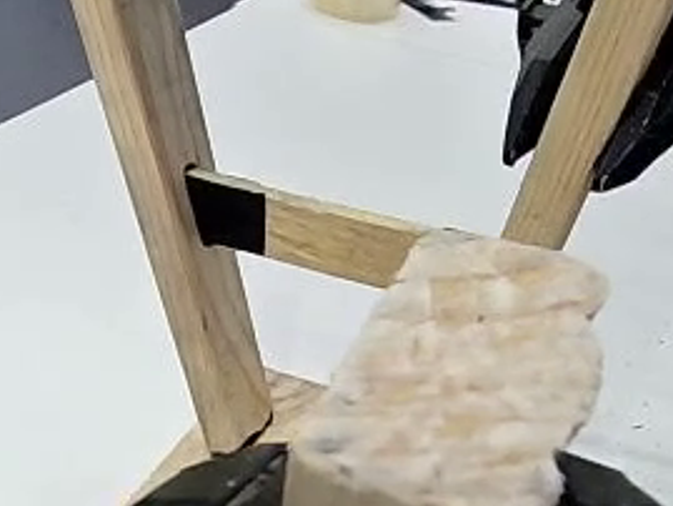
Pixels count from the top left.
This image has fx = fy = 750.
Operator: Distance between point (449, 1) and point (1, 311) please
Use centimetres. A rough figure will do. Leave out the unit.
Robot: 89
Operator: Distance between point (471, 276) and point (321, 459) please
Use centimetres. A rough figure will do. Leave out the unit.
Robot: 3
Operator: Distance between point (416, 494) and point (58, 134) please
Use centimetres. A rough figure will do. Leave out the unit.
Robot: 67
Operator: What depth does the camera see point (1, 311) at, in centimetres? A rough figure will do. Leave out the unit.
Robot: 47
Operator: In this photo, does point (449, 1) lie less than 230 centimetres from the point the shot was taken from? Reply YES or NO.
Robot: YES
